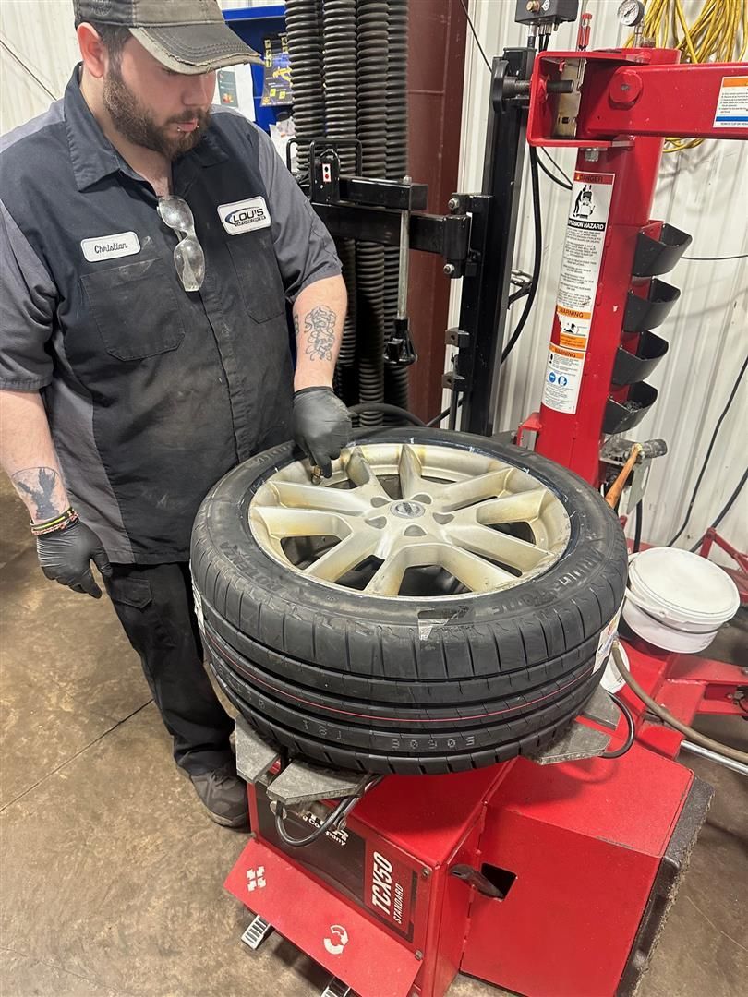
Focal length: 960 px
### Would a ruler show the black tire as wider than 0.33 m? Answer yes or no.
yes

### Is the work shirt pocket near (135,309) or the white plastic bucket the nearer one?
the work shirt pocket

### Could a parallel gripper set to 0.3 m close around the work shirt pocket near (135,309)? Answer yes or no.
yes

